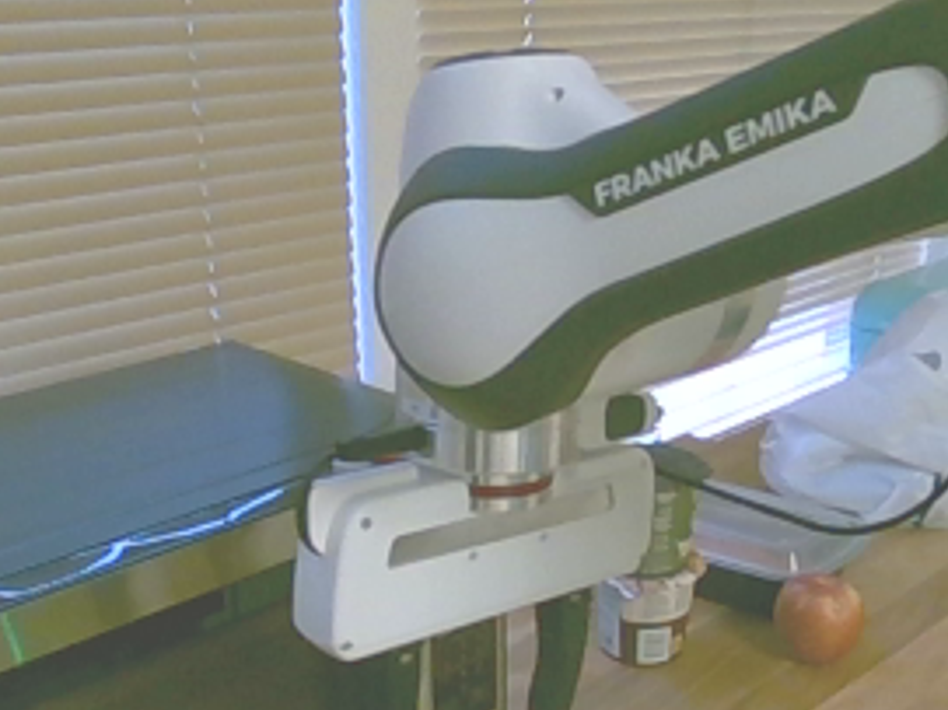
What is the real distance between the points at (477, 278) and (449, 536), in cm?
19.1
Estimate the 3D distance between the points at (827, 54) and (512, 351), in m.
0.137
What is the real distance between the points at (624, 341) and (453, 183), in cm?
8.0
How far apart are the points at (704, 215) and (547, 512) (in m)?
0.266
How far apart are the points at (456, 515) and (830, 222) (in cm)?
26.8
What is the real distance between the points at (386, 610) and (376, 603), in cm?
0.7
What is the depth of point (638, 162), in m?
0.431
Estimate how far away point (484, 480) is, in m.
0.632
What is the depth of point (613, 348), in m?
0.470
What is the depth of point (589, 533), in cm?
69.2
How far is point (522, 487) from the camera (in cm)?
63.9
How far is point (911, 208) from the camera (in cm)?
39.2
